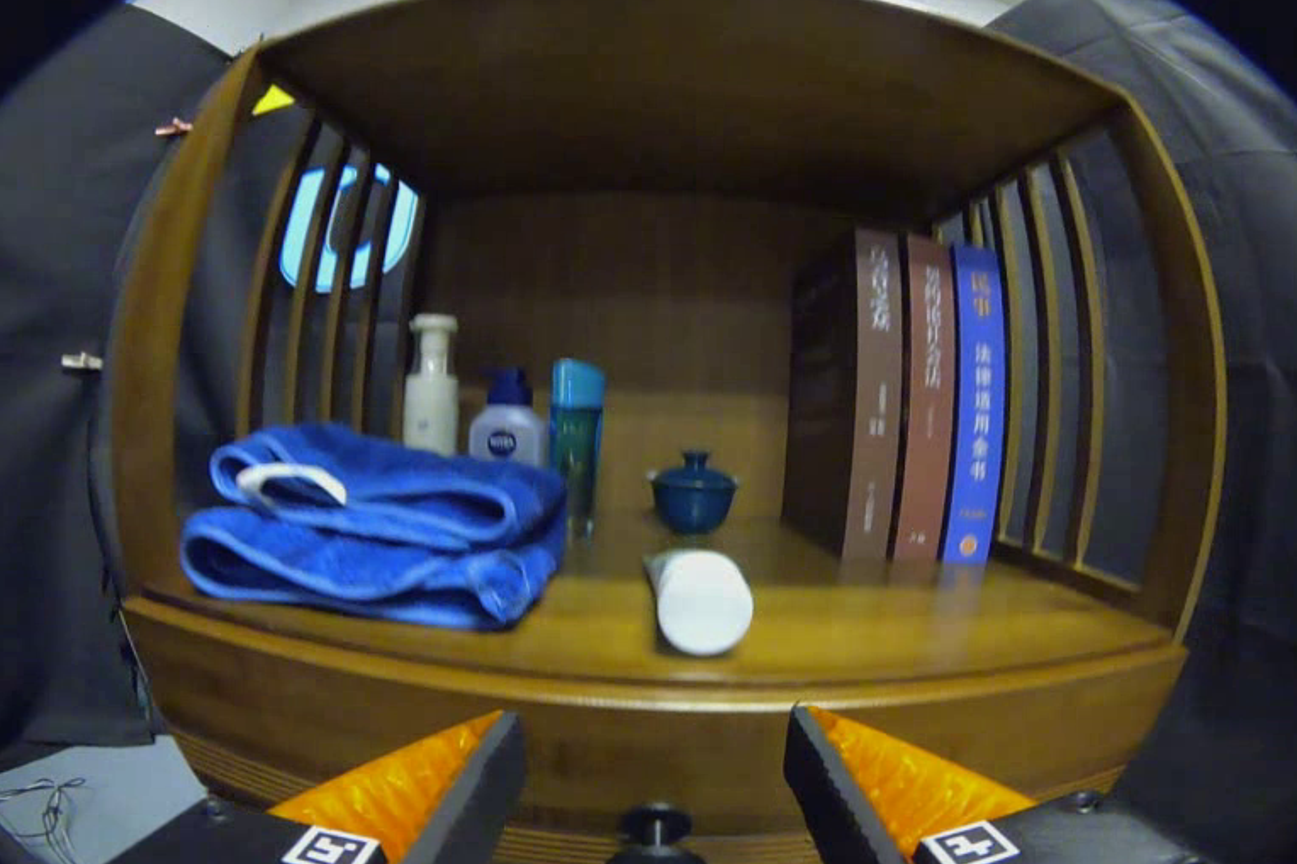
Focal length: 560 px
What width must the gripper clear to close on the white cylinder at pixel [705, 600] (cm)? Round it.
4
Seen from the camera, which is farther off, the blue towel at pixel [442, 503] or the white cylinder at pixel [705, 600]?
blue towel
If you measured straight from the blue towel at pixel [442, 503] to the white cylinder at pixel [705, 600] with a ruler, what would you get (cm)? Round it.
14
